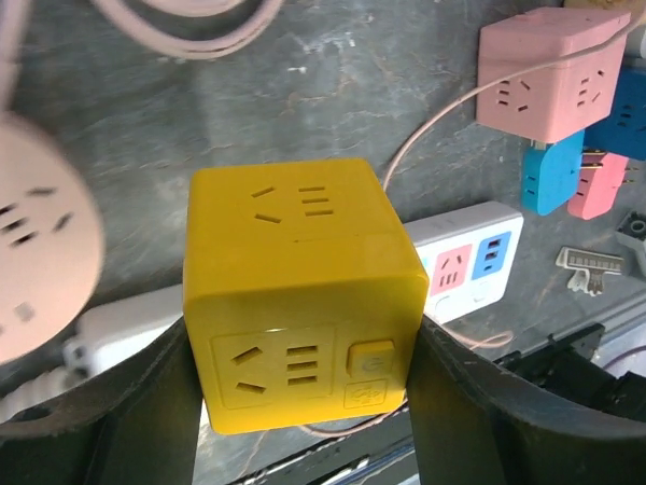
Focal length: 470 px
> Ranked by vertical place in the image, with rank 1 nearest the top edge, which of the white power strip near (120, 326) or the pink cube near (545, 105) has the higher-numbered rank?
The white power strip.
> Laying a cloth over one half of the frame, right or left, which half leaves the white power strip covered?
Left.
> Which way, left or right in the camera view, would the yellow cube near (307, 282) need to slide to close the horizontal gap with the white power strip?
Left.
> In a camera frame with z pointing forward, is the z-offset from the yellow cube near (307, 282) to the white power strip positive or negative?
Positive.
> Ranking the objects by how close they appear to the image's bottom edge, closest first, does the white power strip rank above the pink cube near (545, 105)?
Yes.
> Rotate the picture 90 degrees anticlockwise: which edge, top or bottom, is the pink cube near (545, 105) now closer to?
Top.
